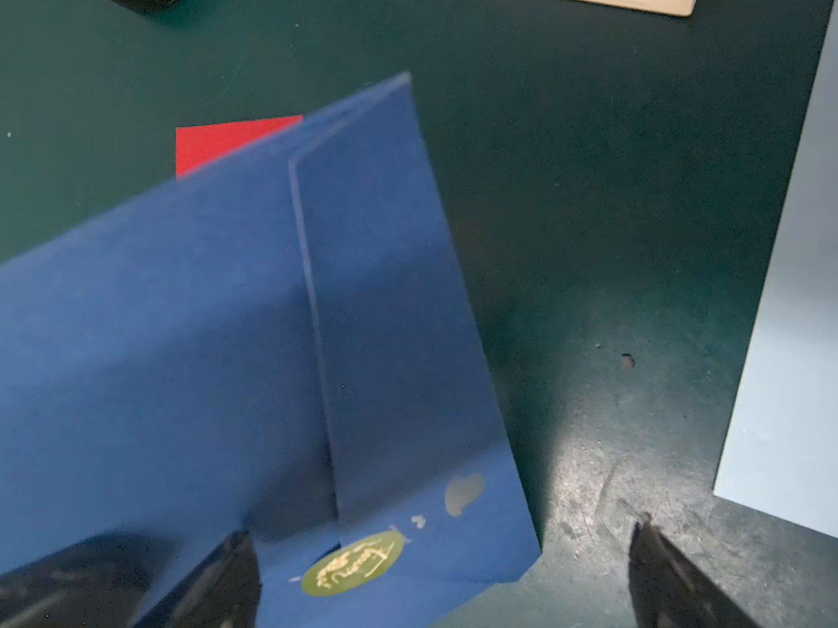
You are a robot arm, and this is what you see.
### how much to move the arm left or right and up or down so it lines up with the gold seal sticker
Reply in plain English.
Translate 0.9 in left and 1.7 in down.

### Along the approach axis, how far is the gold seal sticker ahead of the jaws? Reply in plain English.
The gold seal sticker: 1.1 in.

### Please report the left/right offset of the blue envelope from the gripper. Reply in plain English.
Something like 1.6 in left.

### What forward advance puts the fingertips level with the blue envelope? Reply in plain English.
Still 0.2 in.

### How far is the blue envelope from the tool's pointing line, up or down, in the wrist camera image? Reply in plain English.
You need 1.7 in up.

